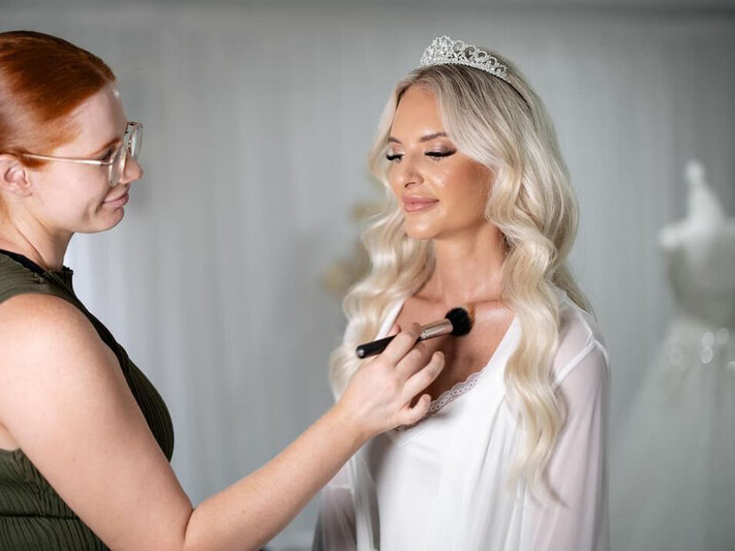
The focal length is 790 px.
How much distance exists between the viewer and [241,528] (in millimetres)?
1091

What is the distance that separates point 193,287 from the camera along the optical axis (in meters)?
3.75

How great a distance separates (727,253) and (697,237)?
0.66ft

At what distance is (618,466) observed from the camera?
3.88 m

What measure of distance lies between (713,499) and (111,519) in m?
3.51

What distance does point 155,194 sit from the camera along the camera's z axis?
368 cm

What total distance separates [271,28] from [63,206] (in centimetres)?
285

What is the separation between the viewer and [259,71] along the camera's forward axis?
378 centimetres

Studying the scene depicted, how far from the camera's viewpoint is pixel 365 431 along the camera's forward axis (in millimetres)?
1172

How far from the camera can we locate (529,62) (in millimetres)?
4172

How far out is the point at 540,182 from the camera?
5.43ft

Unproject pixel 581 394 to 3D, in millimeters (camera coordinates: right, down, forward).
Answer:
(399, 222, 1487)

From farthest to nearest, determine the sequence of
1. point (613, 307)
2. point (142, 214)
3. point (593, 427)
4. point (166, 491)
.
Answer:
1. point (613, 307)
2. point (142, 214)
3. point (593, 427)
4. point (166, 491)

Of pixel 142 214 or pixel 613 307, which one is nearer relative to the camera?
pixel 142 214

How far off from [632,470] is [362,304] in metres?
2.42

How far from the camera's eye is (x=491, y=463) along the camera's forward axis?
146 centimetres

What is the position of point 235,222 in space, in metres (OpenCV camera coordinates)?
(-0.63, -0.25, 3.78)

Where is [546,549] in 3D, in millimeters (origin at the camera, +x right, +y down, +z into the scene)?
(326, 500, 1453)

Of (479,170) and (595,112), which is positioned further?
(595,112)

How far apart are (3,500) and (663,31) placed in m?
4.13

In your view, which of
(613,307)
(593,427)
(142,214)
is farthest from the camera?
(613,307)

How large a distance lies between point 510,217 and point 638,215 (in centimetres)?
293

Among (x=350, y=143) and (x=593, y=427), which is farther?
(x=350, y=143)
